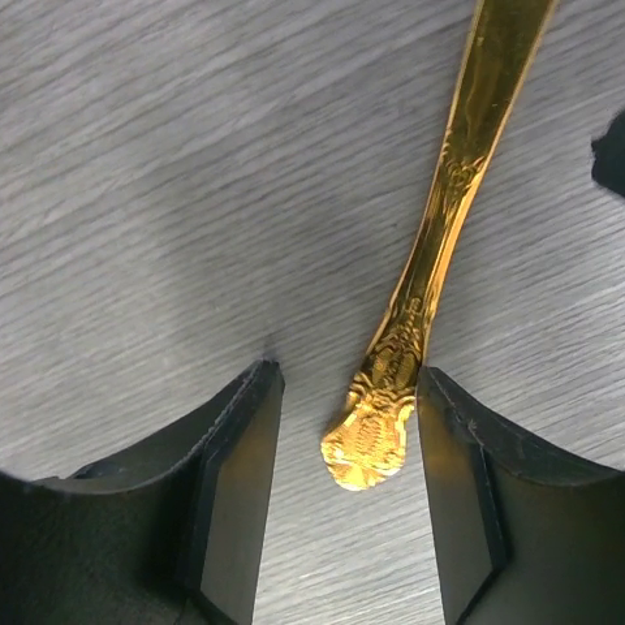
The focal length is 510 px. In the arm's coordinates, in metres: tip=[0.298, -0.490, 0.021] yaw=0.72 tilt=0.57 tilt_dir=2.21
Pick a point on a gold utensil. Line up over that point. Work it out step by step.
Gold utensil: pixel (442, 222)
Where the gripper would land: (345, 371)
Offset right in the image ≈ 0.026 m
Offset up in the image ≈ 0.045 m
Image right, in the arm's axes = (cos(yaw), sin(yaw)) = (cos(0.72), sin(0.72)) = (0.752, 0.659)
Image up, in the arm's axes = (-sin(yaw), cos(yaw)) = (-0.659, 0.752)
Move = offset right * image right + offset up * image up = 0.026 * (0.752, 0.659) + 0.045 * (-0.659, 0.752) = (-0.010, 0.051) m
Target = tip + move = (0.298, -0.490) + (-0.010, 0.051) = (0.288, -0.439) m
Length of the move = sqrt((-0.010)^2 + 0.051^2) = 0.052 m
Lined up to begin with (within 0.02 m)? 0.052 >= 0.02, so no
